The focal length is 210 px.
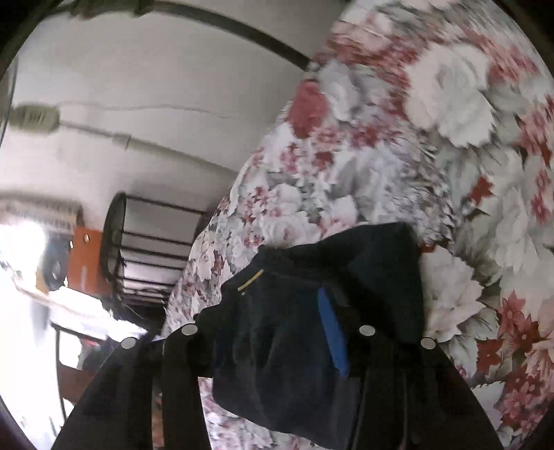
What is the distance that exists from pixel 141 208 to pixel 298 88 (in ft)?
2.862

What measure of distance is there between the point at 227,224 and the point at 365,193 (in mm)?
231

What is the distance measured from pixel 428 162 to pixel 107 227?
79.7cm

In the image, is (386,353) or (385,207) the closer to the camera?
(386,353)

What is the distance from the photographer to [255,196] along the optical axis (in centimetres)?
27.6

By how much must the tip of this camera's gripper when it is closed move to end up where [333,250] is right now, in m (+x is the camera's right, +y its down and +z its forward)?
(0.046, -0.023, 0.052)

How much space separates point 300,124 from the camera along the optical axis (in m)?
0.200

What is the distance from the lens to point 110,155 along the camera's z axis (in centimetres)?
58.5

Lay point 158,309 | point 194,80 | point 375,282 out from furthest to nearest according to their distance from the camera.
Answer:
point 158,309 > point 194,80 > point 375,282

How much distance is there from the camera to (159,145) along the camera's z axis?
0.463 meters

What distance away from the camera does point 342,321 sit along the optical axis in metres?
0.087

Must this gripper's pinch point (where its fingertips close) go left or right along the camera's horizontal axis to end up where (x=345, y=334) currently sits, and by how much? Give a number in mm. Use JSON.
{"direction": "right", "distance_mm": 26}

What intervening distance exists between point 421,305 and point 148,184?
0.921 metres

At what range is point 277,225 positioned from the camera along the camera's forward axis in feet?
0.809

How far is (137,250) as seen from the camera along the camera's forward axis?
23.72 inches

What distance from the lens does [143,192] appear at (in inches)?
29.84

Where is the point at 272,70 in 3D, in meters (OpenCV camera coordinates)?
(-0.018, -0.478, 0.485)

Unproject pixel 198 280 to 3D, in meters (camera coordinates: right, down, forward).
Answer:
(-0.185, 0.105, 0.461)

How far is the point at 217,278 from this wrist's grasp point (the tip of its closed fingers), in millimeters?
294

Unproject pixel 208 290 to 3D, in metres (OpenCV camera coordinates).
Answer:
(-0.143, 0.113, 0.412)

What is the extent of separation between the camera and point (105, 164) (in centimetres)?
60.6

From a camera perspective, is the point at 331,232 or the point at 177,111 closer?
the point at 331,232

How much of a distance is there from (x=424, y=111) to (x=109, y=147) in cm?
89.6

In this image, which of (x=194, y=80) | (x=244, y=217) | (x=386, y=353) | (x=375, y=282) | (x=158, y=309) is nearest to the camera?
(x=386, y=353)

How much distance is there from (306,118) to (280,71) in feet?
1.536

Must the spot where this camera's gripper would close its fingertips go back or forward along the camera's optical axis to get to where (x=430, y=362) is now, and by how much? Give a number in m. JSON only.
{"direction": "back", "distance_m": 0.075}

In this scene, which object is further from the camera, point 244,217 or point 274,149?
point 244,217
